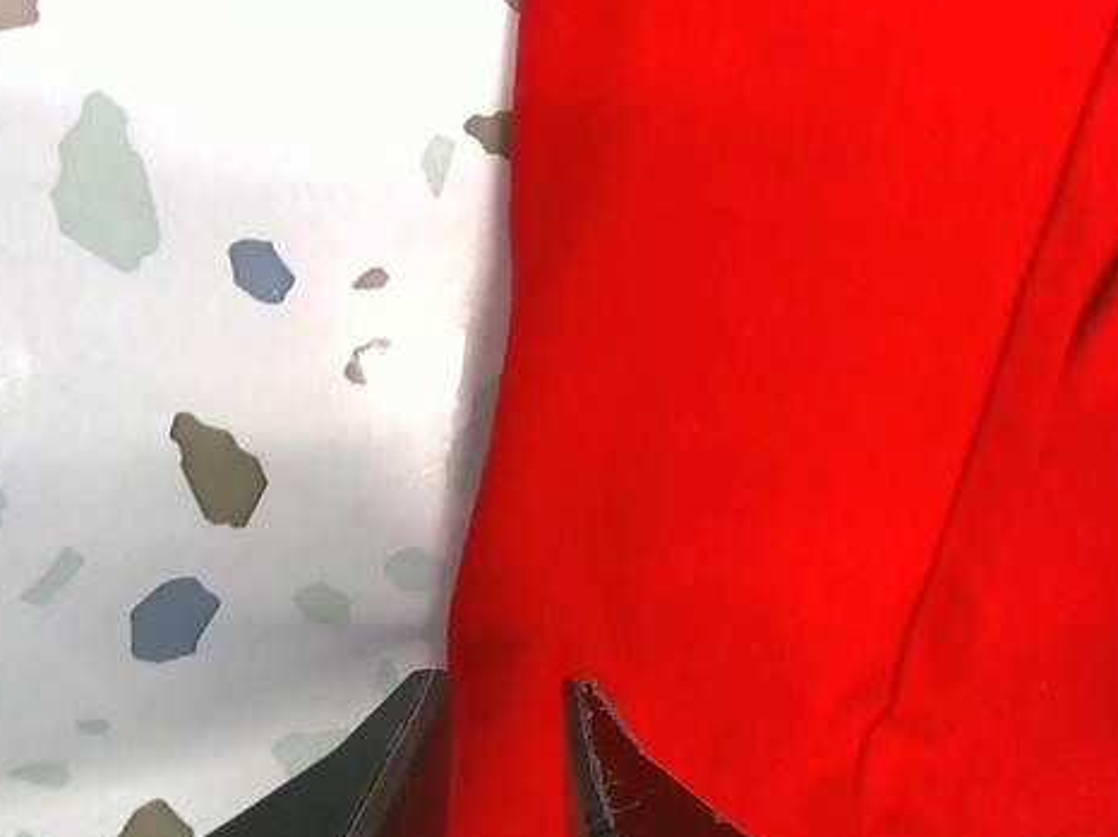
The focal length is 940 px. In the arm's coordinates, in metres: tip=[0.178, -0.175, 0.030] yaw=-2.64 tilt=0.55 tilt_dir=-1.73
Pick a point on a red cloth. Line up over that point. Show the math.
Red cloth: at (900, 454)
Going straight down, the gripper lands at: (467, 629)
Gap right in the image ≈ 0.093 m
Gap up in the image ≈ 0.022 m
Image right, in the arm's axes = (cos(yaw), sin(yaw)) = (cos(-2.64), sin(-2.64)) = (-0.877, -0.481)
Image up, in the arm's axes = (-sin(yaw), cos(yaw)) = (0.481, -0.877)
Move = gap right · image right + gap up · image up = 0.093 · (-0.877, -0.481) + 0.022 · (0.481, -0.877) = (-0.071, -0.064) m
Target = tip + move = (0.178, -0.175) + (-0.071, -0.064) = (0.107, -0.239) m
Length of the move = √((-0.071)² + (-0.064)²) = 0.096 m
Lined up before moving (within 0.02 m)? 0.096 ≥ 0.02, so no
